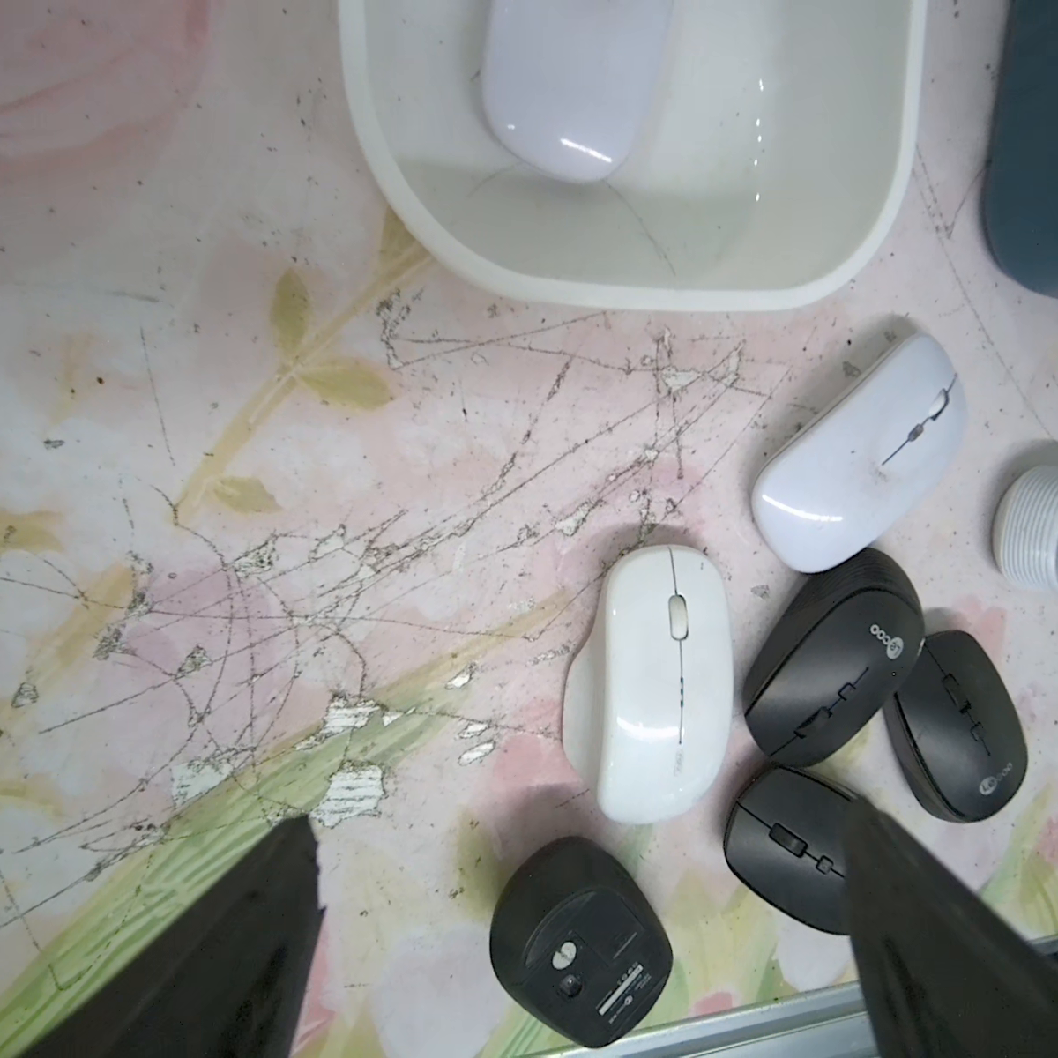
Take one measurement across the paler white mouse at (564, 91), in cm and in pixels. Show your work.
Real span ≈ 5.7 cm
Edges: (481, 91), (654, 91)
Span in pixels = 654 − 481 = 173 px
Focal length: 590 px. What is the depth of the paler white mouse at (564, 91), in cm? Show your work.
Distance = focal length × real span ÷ span in pixels = 590 × 5.7 ÷ 173 = 19.4 cm
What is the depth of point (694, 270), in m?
0.232
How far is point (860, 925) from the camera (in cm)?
9.2
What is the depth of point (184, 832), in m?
0.212
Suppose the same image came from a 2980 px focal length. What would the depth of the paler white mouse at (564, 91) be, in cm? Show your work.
Distance = focal length × real span ÷ span in pixels = 2980 × 5.7 ÷ 173 = 98.2 cm
